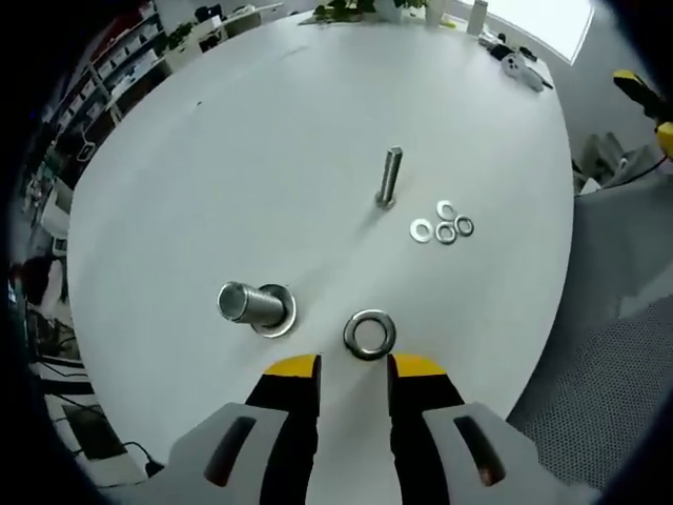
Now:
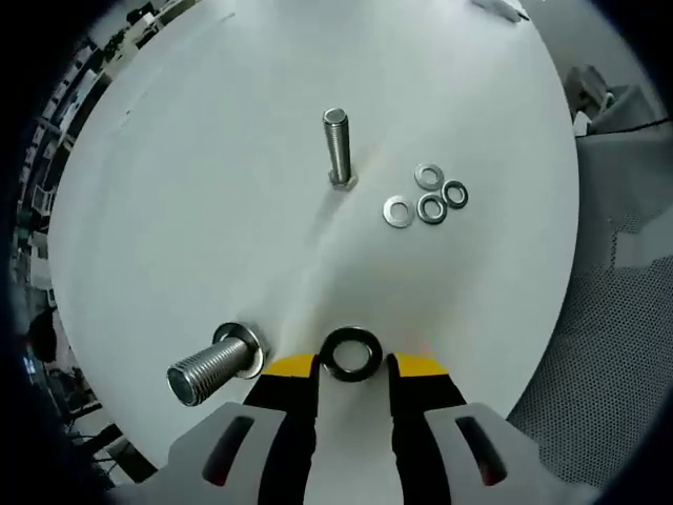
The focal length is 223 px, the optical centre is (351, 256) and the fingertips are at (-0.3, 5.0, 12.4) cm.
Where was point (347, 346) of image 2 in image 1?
[368, 326]
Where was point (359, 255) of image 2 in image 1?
[388, 257]
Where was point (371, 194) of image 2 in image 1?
[404, 214]
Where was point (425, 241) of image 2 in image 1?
[439, 257]
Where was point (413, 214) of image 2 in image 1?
[432, 234]
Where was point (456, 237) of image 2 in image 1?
[463, 258]
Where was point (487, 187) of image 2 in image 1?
[491, 225]
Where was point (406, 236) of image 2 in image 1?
[425, 250]
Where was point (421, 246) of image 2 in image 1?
[436, 261]
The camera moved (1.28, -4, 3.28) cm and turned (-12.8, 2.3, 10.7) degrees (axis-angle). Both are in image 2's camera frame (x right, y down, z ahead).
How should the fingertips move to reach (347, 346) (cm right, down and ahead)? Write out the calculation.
Same point in image 1: (368, 326)
Lens distortion: small
Corrected for the turn = (368, 326) rotated by (12.8, -2.3, -10.7) degrees = (366, 271)
Disparity in y = 271 - 346 = -75 px
Pixels from centre = 271 - 256 = 15 px
Depth = (focal length * move down - pixels from centre * move ahead) / disparity = (223 * (-4) - 15 * 3.28) / (-75) = (-892 - 49.2) / (-75) = -941.2 / (-75) = 12.5 cm
Right of the camera ~ -0.2 cm
Down from the camera ~ 5.4 cm
Offset = (right, down, depth) - fingertips = (-0.2, 5.4, 12.5) - (-0.3, 5.0, 12.4) = (0.1, 0.4, 0.1) cm
Would the fingertips close on that exact spot? yes
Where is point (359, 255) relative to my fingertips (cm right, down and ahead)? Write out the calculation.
Same point in image 1: (388, 257)
Lens distortion: small
Corrected for the turn = (388, 257) rotated by (12.8, -2.3, -10.7) degrees = (375, 201)
Disparity in y = 201 - 255 = -54 px
Pixels from centre = 201 - 256 = -55 px
Depth = (focal length * move down - pixels from centre * move ahead) / disparity = (223 * (-4) - (-55) * 3.28) / (-54) = (-892 - (-180.4)) / (-54) = -711.6 / (-54) = 13.2 cm
Right of the camera = (x - centre x) * depth / focal length = (359 - 351) * 13.2 / 223 = 0.5 cm
Down from the camera = (y - centre y) * depth / focal length = (255 - 256) * 13.2 / 223 = -0.1 cm
Offset = (right, down, depth) - fingertips = (0.5, -0.1, 13.2) - (-0.3, 5.0, 12.4) = (0.8, -5.1, 0.8) cm
Would the fingertips close on that exact spot? no
